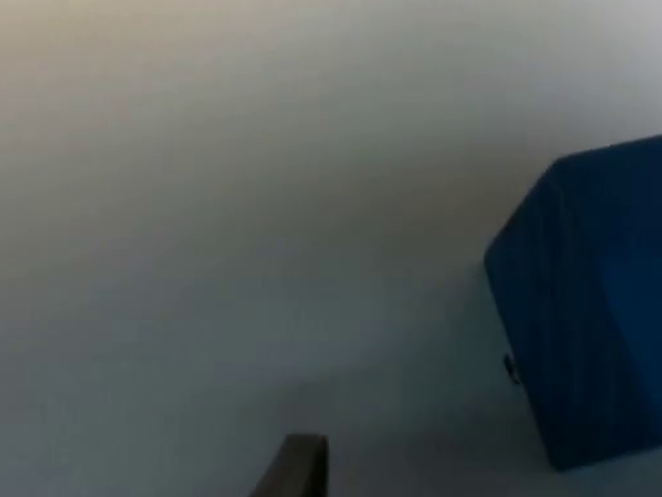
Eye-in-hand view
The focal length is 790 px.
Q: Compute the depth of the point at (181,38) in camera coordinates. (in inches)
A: roughly 7.7 inches
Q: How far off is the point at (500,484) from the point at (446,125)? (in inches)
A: roughly 3.4 inches
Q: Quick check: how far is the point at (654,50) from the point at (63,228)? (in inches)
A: roughly 6.0 inches
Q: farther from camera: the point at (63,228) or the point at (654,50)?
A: the point at (654,50)
